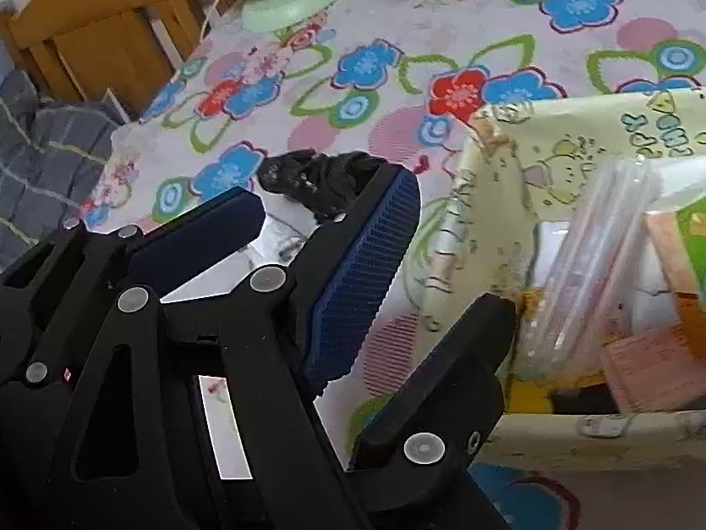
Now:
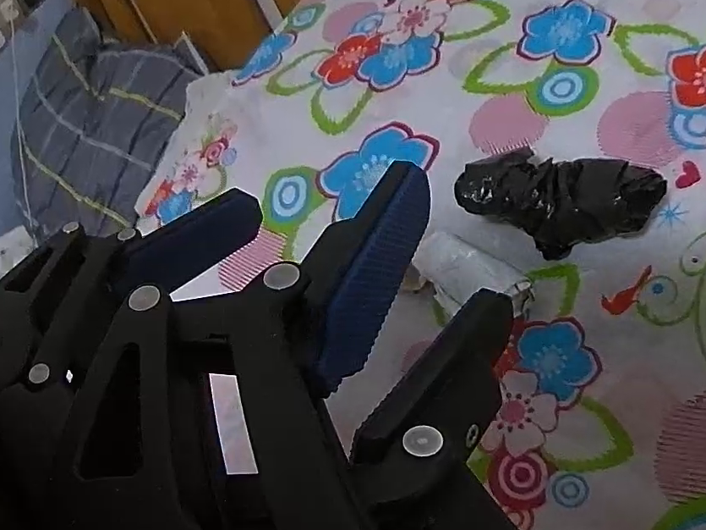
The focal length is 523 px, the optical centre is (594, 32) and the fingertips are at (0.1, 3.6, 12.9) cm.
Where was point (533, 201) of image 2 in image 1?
[302, 181]
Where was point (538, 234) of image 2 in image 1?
[314, 208]
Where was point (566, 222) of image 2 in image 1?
[323, 195]
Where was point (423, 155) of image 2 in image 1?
[257, 162]
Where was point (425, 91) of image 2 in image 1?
[265, 117]
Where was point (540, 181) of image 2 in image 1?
[308, 167]
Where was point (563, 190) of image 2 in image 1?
[322, 174]
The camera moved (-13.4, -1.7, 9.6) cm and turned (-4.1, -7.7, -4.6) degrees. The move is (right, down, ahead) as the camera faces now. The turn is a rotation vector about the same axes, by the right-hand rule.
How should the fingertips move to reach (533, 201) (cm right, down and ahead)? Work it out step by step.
In image 1: (302, 181)
Lens distortion: too large to triangulate
Depth by eye ≈ 24.1 cm
Right of the camera ≈ -2.9 cm
Down from the camera ≈ 8.1 cm
Offset = (right, down, depth) - fingertips = (-2.9, 8.1, 24.1) - (0.1, 3.6, 12.9) = (-3.0, 4.5, 11.2) cm
Between the fingers? no
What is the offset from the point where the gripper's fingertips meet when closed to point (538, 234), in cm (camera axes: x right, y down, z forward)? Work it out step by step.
In image 1: (314, 208)
Lens distortion: too large to triangulate
Depth by eye ≈ 24.6 cm
Right of the camera ≈ -2.8 cm
Down from the camera ≈ 10.1 cm
Offset = (right, down, depth) - fingertips = (-2.8, 10.1, 24.6) - (0.1, 3.6, 12.9) = (-2.9, 6.5, 11.7) cm
Between the fingers? no
